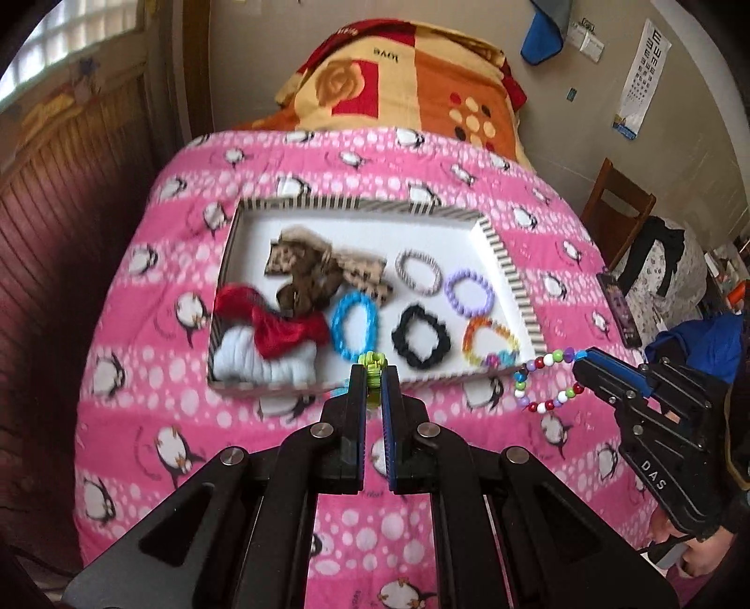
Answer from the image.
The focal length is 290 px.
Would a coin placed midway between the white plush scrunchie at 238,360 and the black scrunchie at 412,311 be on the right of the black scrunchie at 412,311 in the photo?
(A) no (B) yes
(A) no

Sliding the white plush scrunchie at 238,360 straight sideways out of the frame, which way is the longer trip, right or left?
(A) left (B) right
(B) right

